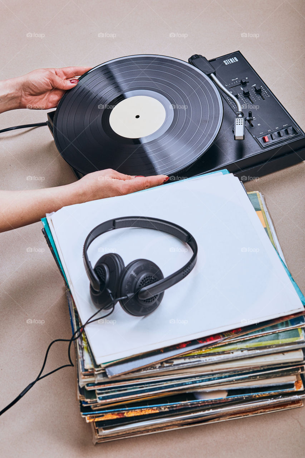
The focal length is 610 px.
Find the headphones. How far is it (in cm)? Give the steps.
Position in the image: (135, 274)
Endpoints: (91, 297), (190, 233)
Span in the image = √((190 - 91)² + (297 - 233)²) = 118 px
Actual span ≈ 14.7 cm
Distance from the camera = focal length × actual span / span in the image = 610 × 14.7 / 118 = 76.0 cm
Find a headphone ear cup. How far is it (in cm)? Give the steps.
Position in the image: (107, 279)
Endpoints: (101, 308), (113, 253)
Span in the image = √((113 - 101)² + (308 - 253)²) = 56 px
Actual span ≈ 7.1 cm
Distance from the camera = focal length × actual span / span in the image = 610 × 7.1 / 56 = 77.3 cm
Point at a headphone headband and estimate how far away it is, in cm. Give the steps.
Position in the image: (145, 225)
Endpoints: (84, 243), (196, 256)
Span in the image = √((196 - 84)² + (256 - 243)²) = 113 px
Actual span ≈ 15.2 cm
Distance from the camera = focal length × actual span / span in the image = 610 × 15.2 / 113 = 82.1 cm
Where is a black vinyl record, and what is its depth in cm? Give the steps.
Position in the image: (138, 116)
Endpoints: (53, 130), (220, 104)
Span in the image = √((220 - 53)² + (130 - 104)²) = 169 px
Actual span ≈ 28.9 cm
Distance from the camera = focal length × actual span / span in the image = 610 × 28.9 / 169 = 104.3 cm
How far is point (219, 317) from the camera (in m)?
0.789
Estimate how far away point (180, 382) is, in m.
0.789
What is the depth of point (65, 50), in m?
1.305
